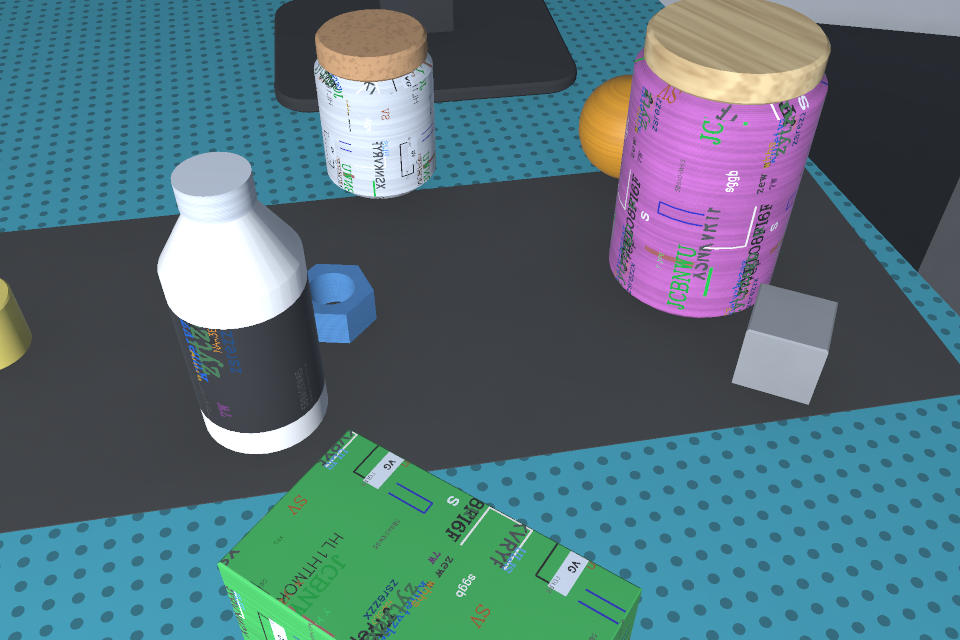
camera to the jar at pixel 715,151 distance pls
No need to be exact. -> 40 cm
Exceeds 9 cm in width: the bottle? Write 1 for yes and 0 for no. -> 0
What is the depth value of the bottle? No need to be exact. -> 35 cm
